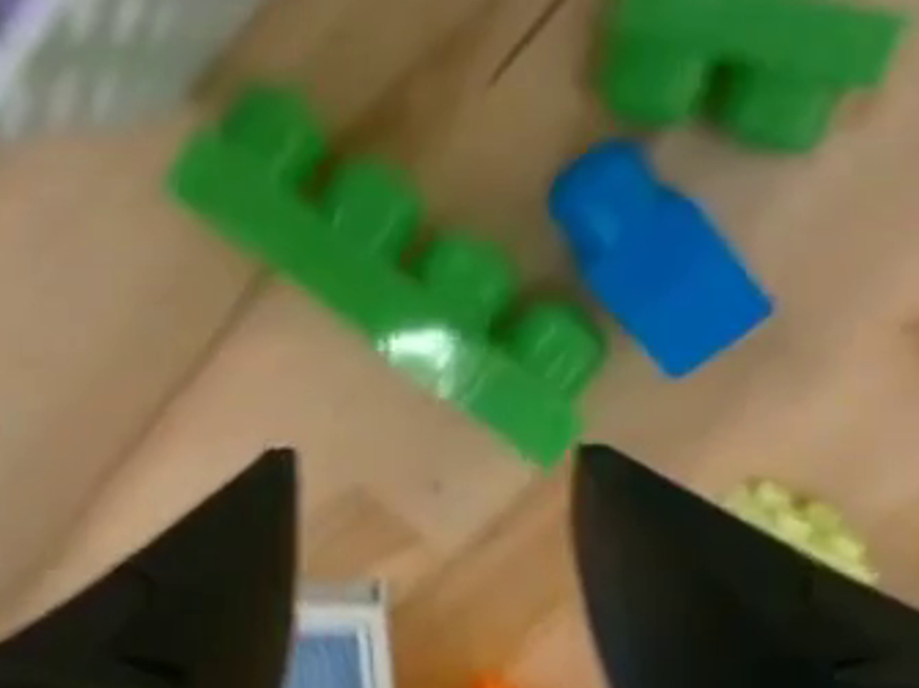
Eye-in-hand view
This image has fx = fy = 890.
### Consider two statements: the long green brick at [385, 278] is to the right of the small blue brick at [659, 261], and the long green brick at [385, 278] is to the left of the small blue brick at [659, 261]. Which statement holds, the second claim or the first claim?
The second claim.

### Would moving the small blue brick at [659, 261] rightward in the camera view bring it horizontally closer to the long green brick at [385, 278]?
No.

